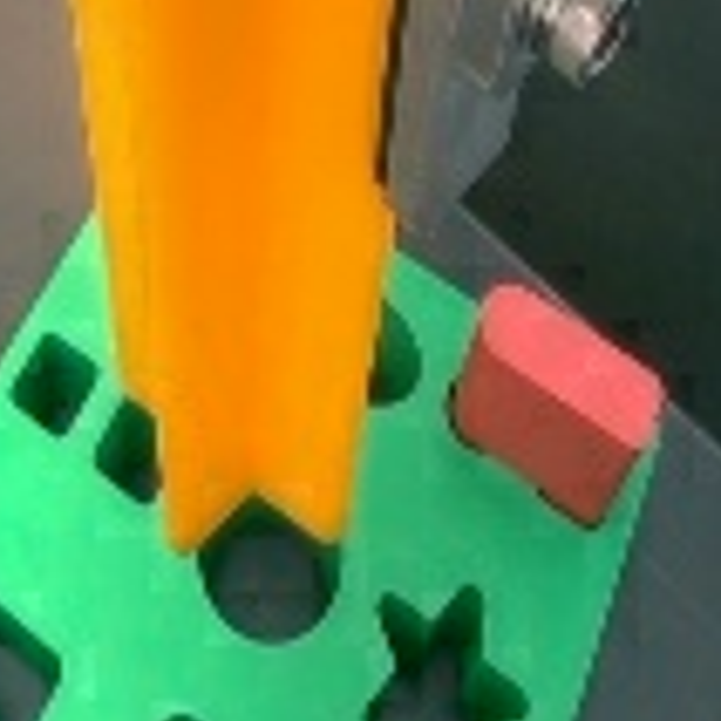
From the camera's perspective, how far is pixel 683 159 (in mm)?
428

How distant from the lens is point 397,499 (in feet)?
1.314

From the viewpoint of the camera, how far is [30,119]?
502 mm

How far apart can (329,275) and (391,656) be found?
0.763 ft

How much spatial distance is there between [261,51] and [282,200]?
0.024 metres

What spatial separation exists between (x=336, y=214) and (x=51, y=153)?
376 millimetres

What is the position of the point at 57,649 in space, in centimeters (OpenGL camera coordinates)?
(-10.5, -7.5, -36.6)

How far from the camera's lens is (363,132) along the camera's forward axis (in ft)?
0.472

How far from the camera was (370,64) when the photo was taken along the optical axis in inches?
5.33

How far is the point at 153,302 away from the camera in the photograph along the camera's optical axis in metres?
0.161

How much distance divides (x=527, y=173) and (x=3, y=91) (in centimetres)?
25.5

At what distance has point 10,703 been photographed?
39.4cm

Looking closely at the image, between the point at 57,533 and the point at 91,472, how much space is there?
21 mm

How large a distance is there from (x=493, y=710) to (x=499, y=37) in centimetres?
30.9

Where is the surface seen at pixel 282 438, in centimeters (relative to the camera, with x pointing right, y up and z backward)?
(-1.5, -1.1, -20.0)

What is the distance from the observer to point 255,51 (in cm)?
13.7

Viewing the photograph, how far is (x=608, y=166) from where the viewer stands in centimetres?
45.2

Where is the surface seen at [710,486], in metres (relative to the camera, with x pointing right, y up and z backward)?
(0.147, -0.039, -0.474)
